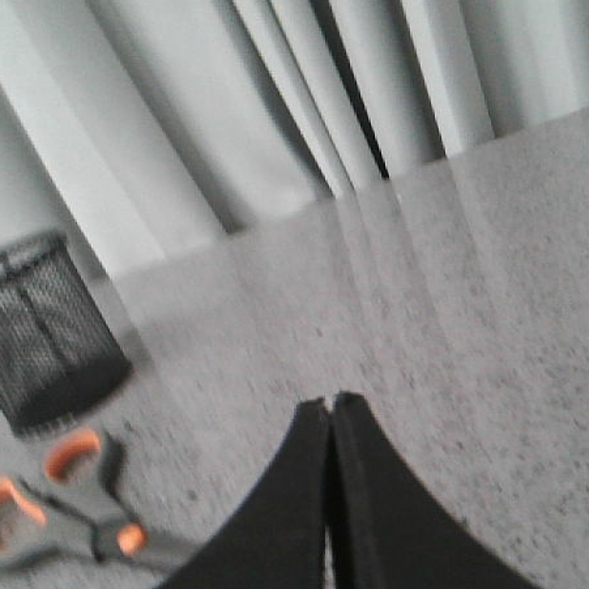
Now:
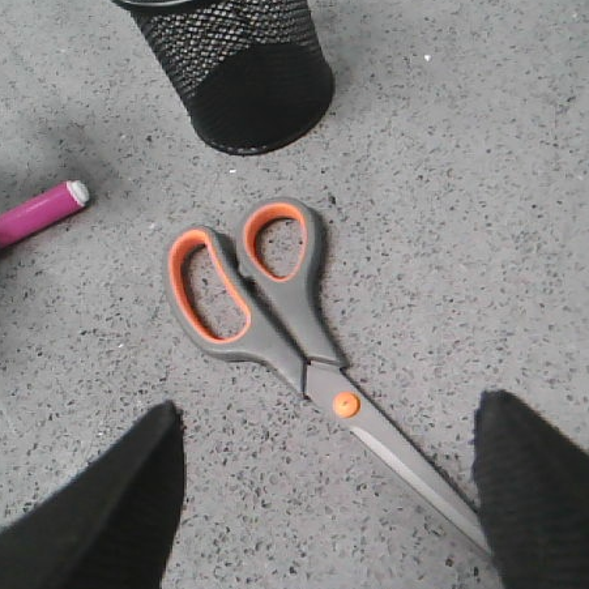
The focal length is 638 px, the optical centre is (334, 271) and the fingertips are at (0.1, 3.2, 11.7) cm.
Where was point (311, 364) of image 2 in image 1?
[102, 531]
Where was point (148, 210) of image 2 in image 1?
out of view
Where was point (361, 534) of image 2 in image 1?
out of view
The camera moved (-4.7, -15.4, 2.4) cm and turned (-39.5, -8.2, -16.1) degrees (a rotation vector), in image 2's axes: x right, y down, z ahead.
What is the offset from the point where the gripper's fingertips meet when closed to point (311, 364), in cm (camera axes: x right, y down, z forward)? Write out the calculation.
In image 1: (102, 531)
Lens distortion: small
Without the rotation = (102, 531) rotated by (39.5, 8.2, 16.1) degrees = (206, 16)
Shift in y = 16 - 364 = -348 px
Pixels from centre = 16 - 271 = -255 px
Depth = (focal length × move down - pixels from centre × move ahead) / shift = (638 × (-15.4) - (-255) × 2.4) / (-348) = (-9825.2 - (-612)) / (-348) = -9213.2 / (-348) = 26.5 cm
Right of the camera = (x - centre x) × depth / focal length = (311 - 334) × 26.5 / 638 = -1.0 cm
Down from the camera = (y - centre y) × depth / focal length = (364 - 271) × 26.5 / 638 = 3.9 cm
From the fingertips = (right, down, depth) - fingertips = (-1.0, 3.9, 26.5) - (0.1, 3.2, 11.7) = (-1.1, 0.7, 14.8) cm
Would the fingertips close on that exact spot? no
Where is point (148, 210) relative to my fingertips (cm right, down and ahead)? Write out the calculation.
In image 1: out of view, so can't triangulate
Depth ≈ 34.0 cm
Right of the camera = (x - centre x) × depth / focal length = (148 - 334) × 34.0 / 638 = -9.9 cm
Down from the camera = (y - centre y) × depth / focal length = (210 - 271) × 34.0 / 638 = -3.3 cm
From the fingertips = (right, down, depth) - fingertips = (-9.9, -3.3, 34.0) - (0.1, 3.2, 11.7) = (-10.0, -6.5, 22.3) cm
Would the fingertips close on that exact spot? no
